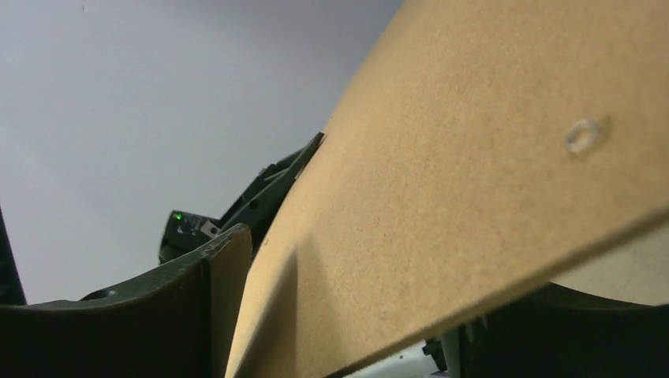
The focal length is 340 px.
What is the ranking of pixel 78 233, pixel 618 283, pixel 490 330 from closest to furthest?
pixel 490 330 → pixel 618 283 → pixel 78 233

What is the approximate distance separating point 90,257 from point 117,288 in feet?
2.576

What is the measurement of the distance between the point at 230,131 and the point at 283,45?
191 mm

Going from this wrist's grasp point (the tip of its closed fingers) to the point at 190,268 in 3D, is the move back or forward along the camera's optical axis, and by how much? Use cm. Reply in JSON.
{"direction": "back", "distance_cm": 5.8}

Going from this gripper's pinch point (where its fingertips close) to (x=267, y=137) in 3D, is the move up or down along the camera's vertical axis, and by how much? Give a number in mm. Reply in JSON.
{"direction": "up", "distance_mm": 129}

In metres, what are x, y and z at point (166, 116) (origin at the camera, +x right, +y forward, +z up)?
(-0.327, 0.639, 0.148)

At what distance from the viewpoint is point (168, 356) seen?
0.078m

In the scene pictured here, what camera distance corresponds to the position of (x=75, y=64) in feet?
1.938

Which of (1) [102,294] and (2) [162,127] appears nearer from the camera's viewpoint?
(1) [102,294]

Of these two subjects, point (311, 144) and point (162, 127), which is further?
point (162, 127)

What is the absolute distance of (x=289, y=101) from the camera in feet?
2.180

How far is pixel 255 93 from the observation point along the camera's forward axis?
651mm

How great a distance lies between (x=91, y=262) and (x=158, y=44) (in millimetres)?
463

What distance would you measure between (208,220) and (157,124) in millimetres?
392

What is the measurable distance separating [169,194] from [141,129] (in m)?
0.134

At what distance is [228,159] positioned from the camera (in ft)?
2.230

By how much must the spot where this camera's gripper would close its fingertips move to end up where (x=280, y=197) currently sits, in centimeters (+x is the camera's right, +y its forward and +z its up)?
(-5.0, 14.2, 1.3)

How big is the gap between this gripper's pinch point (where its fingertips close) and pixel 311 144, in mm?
151

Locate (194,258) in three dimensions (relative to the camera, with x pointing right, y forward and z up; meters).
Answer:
(-0.043, 0.101, -0.019)

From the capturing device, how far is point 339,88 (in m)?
0.670

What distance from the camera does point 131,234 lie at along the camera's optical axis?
0.697 metres

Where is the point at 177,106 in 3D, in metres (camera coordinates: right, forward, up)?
(-0.306, 0.637, 0.165)

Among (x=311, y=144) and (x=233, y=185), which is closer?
(x=311, y=144)

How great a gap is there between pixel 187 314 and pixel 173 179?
658 millimetres

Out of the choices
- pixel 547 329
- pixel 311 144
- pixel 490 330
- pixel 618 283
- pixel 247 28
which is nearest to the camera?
pixel 547 329

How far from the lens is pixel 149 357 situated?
0.071 metres

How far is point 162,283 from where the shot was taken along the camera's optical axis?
82mm
